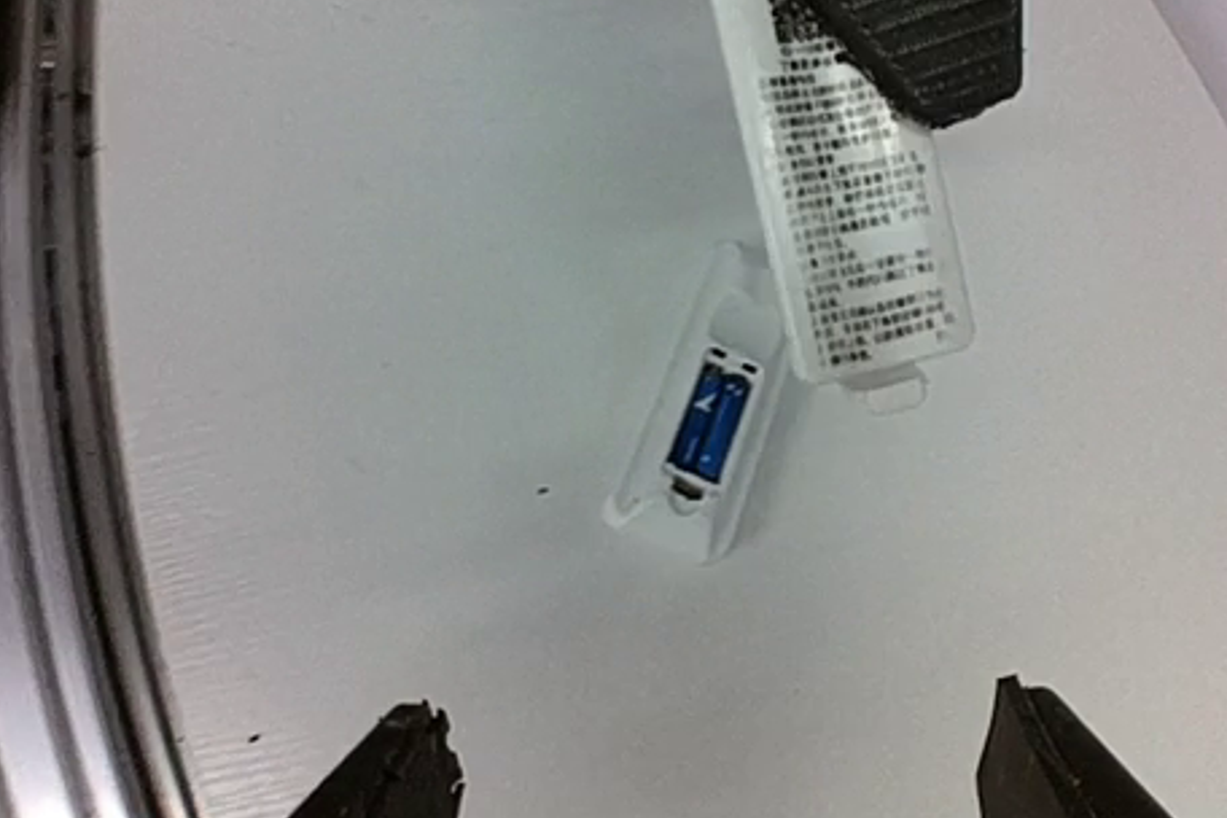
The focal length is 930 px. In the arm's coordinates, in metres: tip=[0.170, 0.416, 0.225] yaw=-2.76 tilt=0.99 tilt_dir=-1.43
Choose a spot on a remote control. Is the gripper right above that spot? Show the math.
Remote control: pixel (679, 523)
Spot straight below the gripper: (486, 734)
Gap right in the picture ≈ 0.068 m
Gap up in the picture ≈ 0.081 m
Picture right, in the arm's axes = (cos(yaw), sin(yaw)) = (cos(-2.76), sin(-2.76)) = (-0.928, -0.372)
Picture up, in the arm's axes = (-sin(yaw), cos(yaw)) = (0.372, -0.928)
Move = gap right · picture right + gap up · picture up = 0.068 · (-0.928, -0.372) + 0.081 · (0.372, -0.928) = (-0.033, -0.100) m
Target = tip + move = (0.170, 0.416) + (-0.033, -0.100) = (0.137, 0.316) m
Distance to move = √((-0.033)² + (-0.100)²) = 0.105 m
Lined up (within 0.02 m)? 0.105 ≥ 0.02, so no
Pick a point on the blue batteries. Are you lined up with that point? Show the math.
Blue batteries: pixel (709, 421)
Spot straight below the gripper: (486, 734)
Gap right in the picture ≈ 0.075 m
Gap up in the picture ≈ 0.117 m
Picture right, in the arm's axes = (cos(yaw), sin(yaw)) = (cos(-2.76), sin(-2.76)) = (-0.928, -0.372)
Picture up, in the arm's axes = (-sin(yaw), cos(yaw)) = (0.372, -0.928)
Move = gap right · picture right + gap up · picture up = 0.075 · (-0.928, -0.372) + 0.117 · (0.372, -0.928) = (-0.026, -0.136) m
Target = tip + move = (0.170, 0.416) + (-0.026, -0.136) = (0.144, 0.280) m
Distance to move = √((-0.026)² + (-0.136)²) = 0.138 m
Lined up (within 0.02 m)? 0.138 ≥ 0.02, so no
